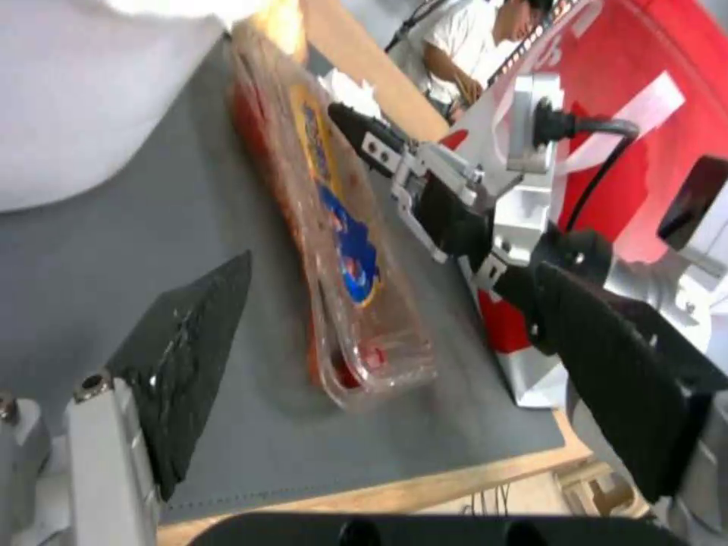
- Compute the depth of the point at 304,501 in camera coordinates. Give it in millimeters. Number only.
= 169
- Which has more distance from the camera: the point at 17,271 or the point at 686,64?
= point at 686,64
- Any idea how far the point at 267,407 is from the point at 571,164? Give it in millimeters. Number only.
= 301
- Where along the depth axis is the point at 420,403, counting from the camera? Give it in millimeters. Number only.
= 273
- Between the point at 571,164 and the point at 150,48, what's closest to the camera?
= point at 150,48
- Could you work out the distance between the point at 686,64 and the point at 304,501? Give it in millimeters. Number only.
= 372
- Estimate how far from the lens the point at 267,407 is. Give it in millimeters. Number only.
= 175
